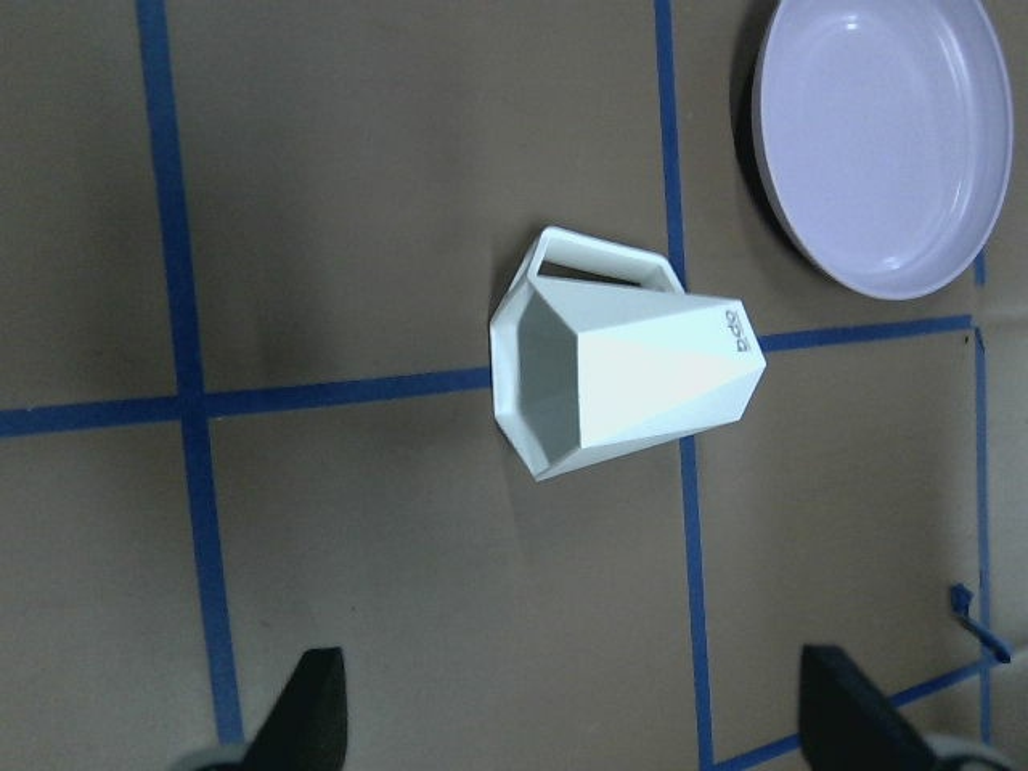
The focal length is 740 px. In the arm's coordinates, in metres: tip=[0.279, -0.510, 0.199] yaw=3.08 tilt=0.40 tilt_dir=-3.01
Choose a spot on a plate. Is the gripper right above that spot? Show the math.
Plate: at (884, 113)
Going straight down, the gripper lands at: (382, 499)
Offset right in the image ≈ 0.305 m
Offset up in the image ≈ 0.205 m
Image right, in the arm's axes = (cos(yaw), sin(yaw)) = (cos(3.08), sin(3.08)) = (-0.998, 0.062)
Image up, in the arm's axes = (-sin(yaw), cos(yaw)) = (-0.062, -0.998)
Move = offset right × image right + offset up × image up = 0.305 × (-0.998, 0.062) + 0.205 × (-0.062, -0.998) = (-0.317, -0.186) m
Goal = tip + move = (0.279, -0.510) + (-0.317, -0.186) = (-0.038, -0.696) m
Length of the move = √((-0.317)² + (-0.186)²) = 0.368 m
Lined up (within 0.02 m)? 0.368 ≥ 0.02, so no
